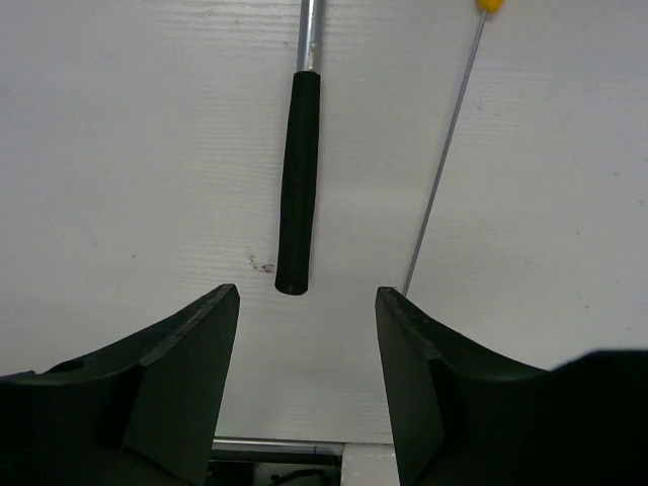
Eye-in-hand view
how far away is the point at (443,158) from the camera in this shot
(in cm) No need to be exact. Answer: About 23 cm.
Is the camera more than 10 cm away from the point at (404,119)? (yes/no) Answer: Yes.
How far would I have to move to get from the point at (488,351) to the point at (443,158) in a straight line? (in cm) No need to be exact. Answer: About 17 cm.
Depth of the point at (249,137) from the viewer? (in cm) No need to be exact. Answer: About 23 cm.
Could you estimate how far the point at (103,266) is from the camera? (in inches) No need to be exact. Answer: About 10 in.
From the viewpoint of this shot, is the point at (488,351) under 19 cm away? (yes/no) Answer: Yes.
